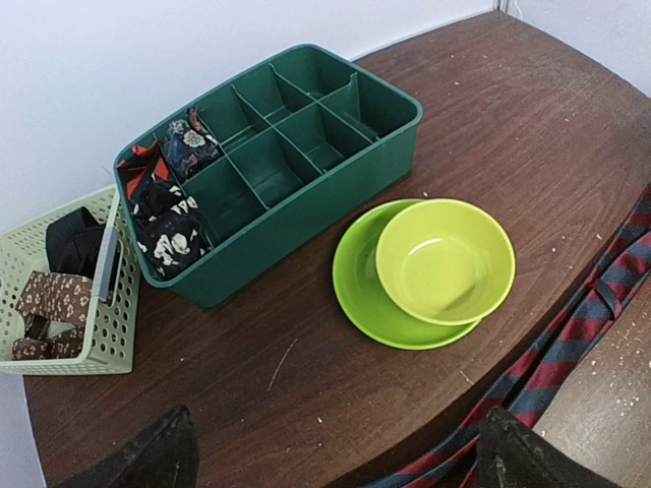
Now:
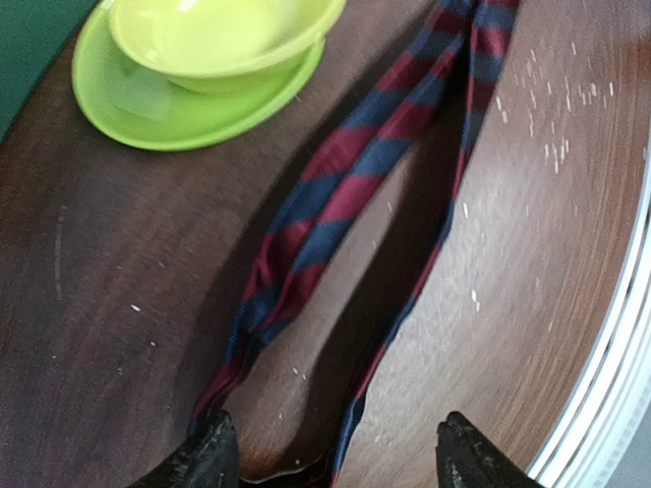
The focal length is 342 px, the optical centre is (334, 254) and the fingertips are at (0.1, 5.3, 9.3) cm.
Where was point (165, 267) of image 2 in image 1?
[350, 406]
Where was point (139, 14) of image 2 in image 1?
[390, 253]
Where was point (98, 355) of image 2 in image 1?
[277, 434]
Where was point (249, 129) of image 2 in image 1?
[432, 347]
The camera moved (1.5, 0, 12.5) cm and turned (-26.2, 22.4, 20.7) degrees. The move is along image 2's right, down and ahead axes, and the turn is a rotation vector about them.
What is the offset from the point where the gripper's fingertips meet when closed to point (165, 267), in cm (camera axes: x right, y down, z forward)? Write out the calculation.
Match in image 1: (350, 406)
Lens distortion: too large to triangulate
Depth by eye ≈ 16.6 cm
Right of the camera ≈ -8.9 cm
Down from the camera ≈ 0.7 cm
From the fingertips = (right, down, depth) - fingertips = (-8.9, 0.7, 16.6) - (0.1, 5.3, 9.3) = (-9.0, -4.6, 7.3) cm
Between the fingers? no
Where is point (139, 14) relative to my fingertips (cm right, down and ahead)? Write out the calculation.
Match in image 1: (390, 253)
Lens distortion: too large to triangulate
Depth by eye ≈ 12.8 cm
Right of the camera ≈ -10.1 cm
Down from the camera ≈ -12.4 cm
From the fingertips = (right, down, depth) - fingertips = (-10.1, -12.4, 12.8) - (0.1, 5.3, 9.3) = (-10.2, -17.7, 3.5) cm
Between the fingers? no
